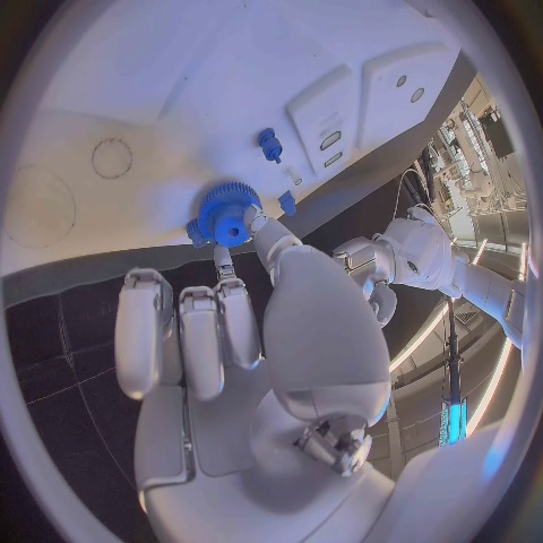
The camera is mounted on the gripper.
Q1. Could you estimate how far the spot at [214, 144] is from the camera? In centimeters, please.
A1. Around 8.5 cm.

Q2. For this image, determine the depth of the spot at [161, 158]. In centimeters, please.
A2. Around 7.0 cm.

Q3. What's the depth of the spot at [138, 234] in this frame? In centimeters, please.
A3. Around 11.3 cm.

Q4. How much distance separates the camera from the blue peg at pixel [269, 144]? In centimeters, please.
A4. Around 9.6 cm.

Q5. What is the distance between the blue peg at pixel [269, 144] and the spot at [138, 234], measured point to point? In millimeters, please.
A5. Around 134 mm.

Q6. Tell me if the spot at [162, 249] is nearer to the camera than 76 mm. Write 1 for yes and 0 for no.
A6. 0

